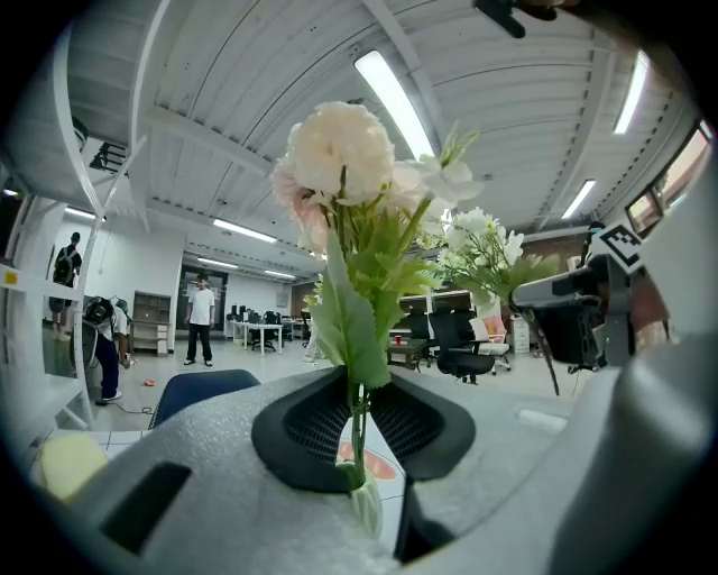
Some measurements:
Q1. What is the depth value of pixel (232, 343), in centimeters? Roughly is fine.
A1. The z-distance from the camera to pixel (232, 343) is 444cm.

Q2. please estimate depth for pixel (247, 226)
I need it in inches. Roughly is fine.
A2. From where the picture was taken, pixel (247, 226) is about 128in away.

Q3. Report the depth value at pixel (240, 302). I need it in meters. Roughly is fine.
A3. The camera sees pixel (240, 302) at a depth of 4.46m.

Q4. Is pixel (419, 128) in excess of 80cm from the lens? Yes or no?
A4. yes

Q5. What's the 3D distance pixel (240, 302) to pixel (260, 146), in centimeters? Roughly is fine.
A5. A straight line from pixel (240, 302) to pixel (260, 146) would be 437cm long.

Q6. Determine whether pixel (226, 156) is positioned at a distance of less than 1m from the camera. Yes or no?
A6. no

